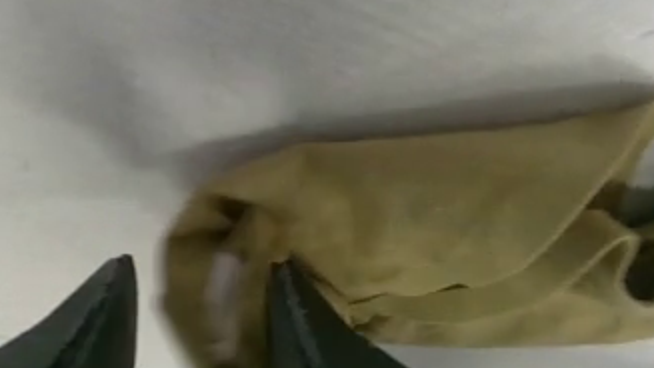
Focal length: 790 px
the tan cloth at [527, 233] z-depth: 15.3 centimetres
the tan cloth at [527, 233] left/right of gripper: right
